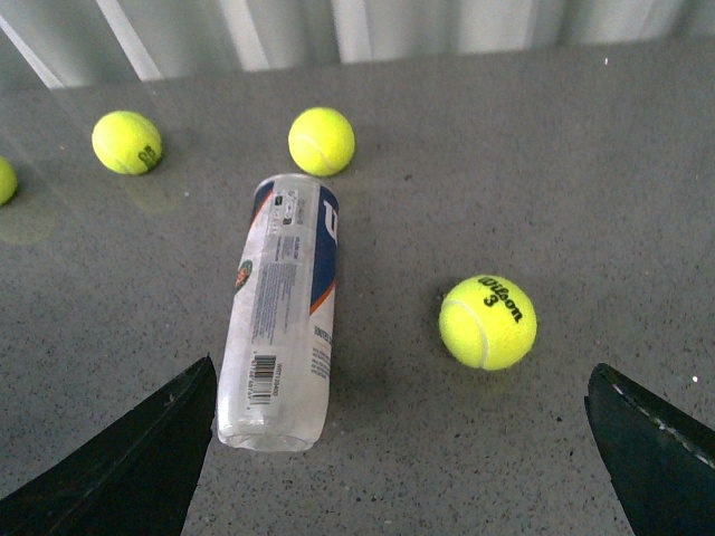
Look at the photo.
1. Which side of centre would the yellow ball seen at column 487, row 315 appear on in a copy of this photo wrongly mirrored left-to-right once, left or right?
left
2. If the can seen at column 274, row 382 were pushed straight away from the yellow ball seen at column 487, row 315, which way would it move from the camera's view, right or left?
left
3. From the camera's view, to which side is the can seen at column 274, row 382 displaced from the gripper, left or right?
left
